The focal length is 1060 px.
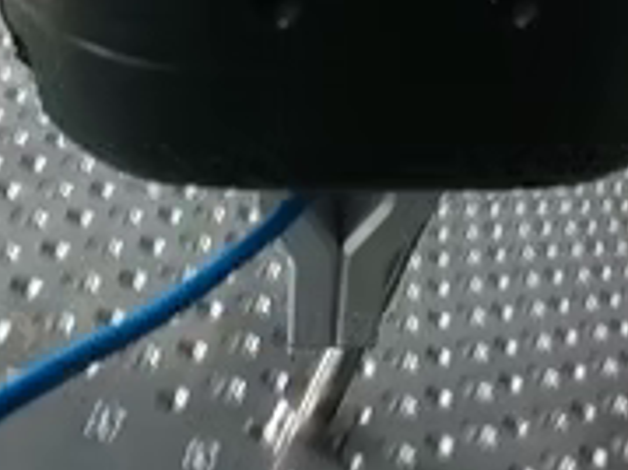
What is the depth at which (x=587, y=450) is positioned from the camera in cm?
26.5

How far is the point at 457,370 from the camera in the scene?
275 mm

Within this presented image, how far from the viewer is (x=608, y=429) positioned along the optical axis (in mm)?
277

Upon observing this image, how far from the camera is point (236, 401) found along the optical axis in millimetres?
228

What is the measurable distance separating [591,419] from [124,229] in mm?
131

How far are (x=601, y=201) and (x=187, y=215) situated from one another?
0.695ft

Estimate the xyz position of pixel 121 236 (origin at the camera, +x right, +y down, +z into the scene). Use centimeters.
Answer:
(-5.0, 0.0, 27.2)

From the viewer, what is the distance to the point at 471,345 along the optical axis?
291 millimetres

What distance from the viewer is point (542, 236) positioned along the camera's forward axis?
38.2 cm

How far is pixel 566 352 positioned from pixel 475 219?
7.7 cm

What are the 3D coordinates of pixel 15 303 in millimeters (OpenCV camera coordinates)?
(-65, 15, 230)

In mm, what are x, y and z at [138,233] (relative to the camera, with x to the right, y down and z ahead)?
(-46, 0, 277)

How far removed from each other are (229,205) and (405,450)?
4.04 inches

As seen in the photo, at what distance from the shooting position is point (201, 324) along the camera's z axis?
249 millimetres

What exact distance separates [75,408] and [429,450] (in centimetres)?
8.1

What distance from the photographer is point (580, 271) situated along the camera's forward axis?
366mm

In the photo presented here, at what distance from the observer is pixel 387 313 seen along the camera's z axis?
289 millimetres
